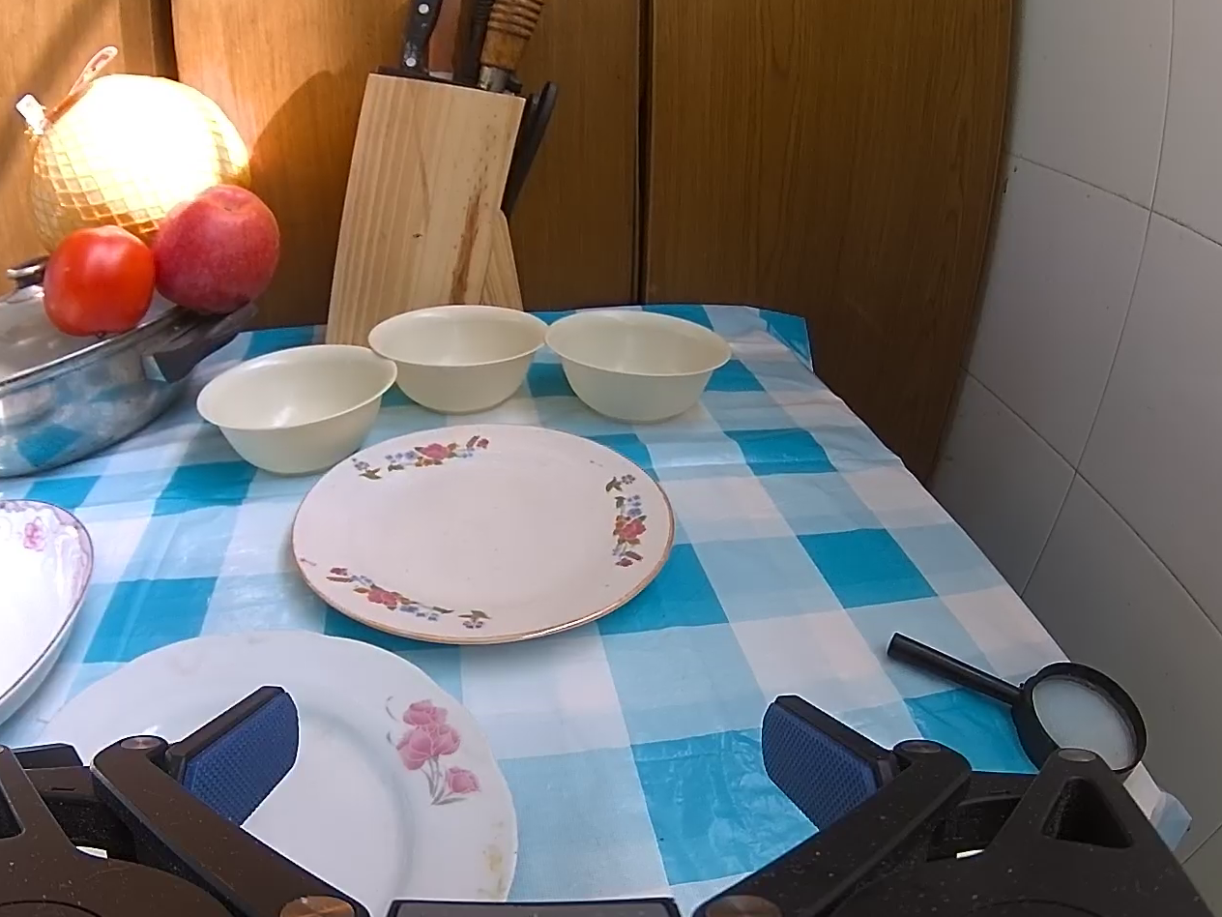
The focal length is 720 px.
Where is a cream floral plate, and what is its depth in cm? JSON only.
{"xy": [458, 532], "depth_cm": 33.8}
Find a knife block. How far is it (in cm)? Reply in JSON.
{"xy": [421, 235], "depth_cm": 47.6}
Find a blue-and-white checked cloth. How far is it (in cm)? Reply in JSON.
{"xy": [625, 728], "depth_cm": 24.8}
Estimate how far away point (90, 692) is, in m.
0.228
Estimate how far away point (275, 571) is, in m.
0.318
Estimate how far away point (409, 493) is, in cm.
35.8
